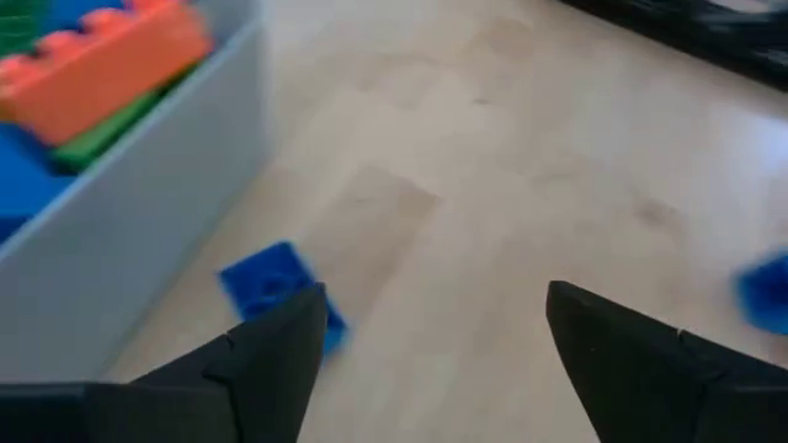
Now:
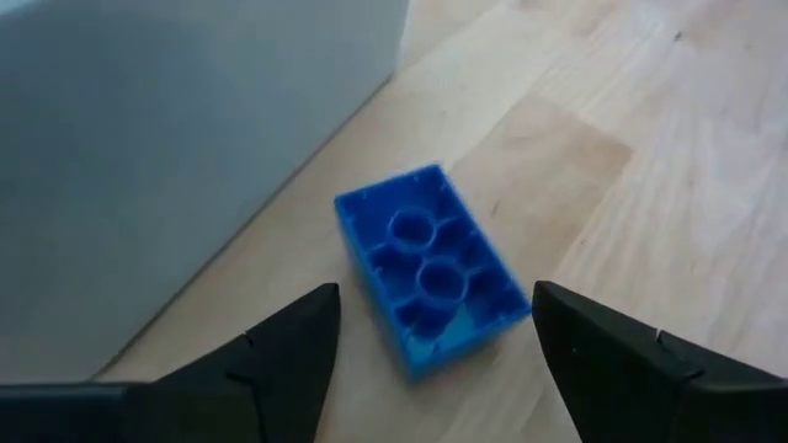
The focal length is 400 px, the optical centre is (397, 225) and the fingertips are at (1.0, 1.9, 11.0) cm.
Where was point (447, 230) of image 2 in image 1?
[298, 283]
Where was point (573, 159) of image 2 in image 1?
[395, 212]
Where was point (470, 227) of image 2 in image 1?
[311, 280]
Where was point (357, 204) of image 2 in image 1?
[235, 277]
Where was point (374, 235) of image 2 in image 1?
[248, 296]
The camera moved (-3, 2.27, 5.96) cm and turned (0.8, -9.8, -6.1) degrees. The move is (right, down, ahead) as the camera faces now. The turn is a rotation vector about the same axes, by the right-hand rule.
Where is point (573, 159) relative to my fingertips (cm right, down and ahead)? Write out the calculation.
In image 1: (395, 212)
Lens distortion: small
With the camera's turn undone = (395, 212) rotated by (-0.8, 9.8, 6.1) degrees = (465, 221)
Parallax in x = 465 − 573 = -108 px
Pixels from centre = 465 − 397 = 68 px
Depth = (focal length × move right − pixels from centre × move ahead) ÷ parallax = (400 × (-3) − 68 × 5.96) ÷ (-108) = (-1200 − 405.28) ÷ (-108) = -1605.28 ÷ (-108) = 14.9 cm
Right of the camera = (x − centre x) × depth ÷ focal length = (573 − 397) × 14.9 ÷ 400 = 6.6 cm
Down from the camera = (y − centre y) × depth ÷ focal length = (159 − 225) × 14.9 ÷ 400 = -2.5 cm
Offset = (right, down, depth) − fingertips = (6.6, -2.5, 14.9) − (1.0, 1.9, 11.0) = (5.6, -4.4, 3.9) cm
If I closed now, would that point be between the fingertips? no
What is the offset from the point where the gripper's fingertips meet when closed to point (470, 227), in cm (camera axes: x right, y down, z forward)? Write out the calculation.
In image 1: (311, 280)
Lens distortion: small
With the camera's turn undone = (311, 280) rotated by (-0.8, 9.8, 6.1) degrees = (375, 279)
Parallax in x = 375 − 470 = -95 px
Pixels from centre = 375 − 397 = -22 px
Depth = (focal length × move right − pixels from centre × move ahead) ÷ parallax = (400 × (-3) − (-22) × 5.96) ÷ (-95) = (-1200 − (-131.12)) ÷ (-95) = -1068.88 ÷ (-95) = 11.3 cm
Right of the camera = (x − centre x) × depth ÷ focal length = (470 − 397) × 11.3 ÷ 400 = 2.1 cm
Down from the camera = (y − centre y) × depth ÷ focal length = (227 − 225) × 11.3 ÷ 400 = 0.1 cm
Offset = (right, down, depth) − fingertips = (2.1, 0.1, 11.3) − (1.0, 1.9, 11.0) = (1.1, -1.8, 0.3) cm
If I closed now, would that point be between the fingertips? maybe
